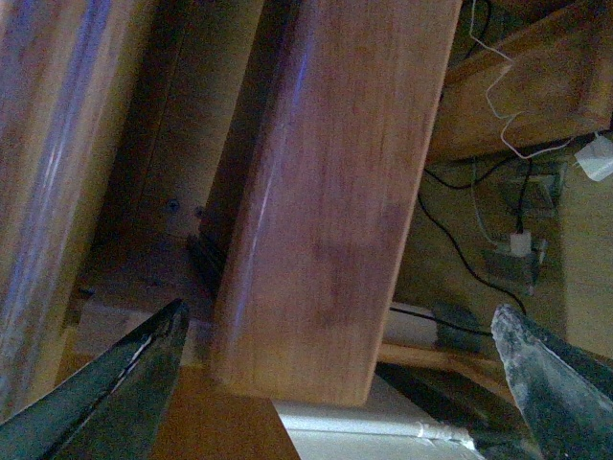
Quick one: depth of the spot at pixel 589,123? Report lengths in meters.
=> That's 0.669 meters.
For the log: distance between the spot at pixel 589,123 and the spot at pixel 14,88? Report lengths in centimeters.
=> The distance is about 83.4 centimeters.
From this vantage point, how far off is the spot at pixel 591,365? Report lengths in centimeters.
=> Maybe 7.5 centimeters.
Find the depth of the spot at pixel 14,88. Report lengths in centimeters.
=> I'd estimate 7.4 centimeters.
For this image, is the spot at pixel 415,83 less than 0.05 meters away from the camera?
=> Nope
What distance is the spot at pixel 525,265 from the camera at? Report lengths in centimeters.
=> 77.5 centimeters or so.
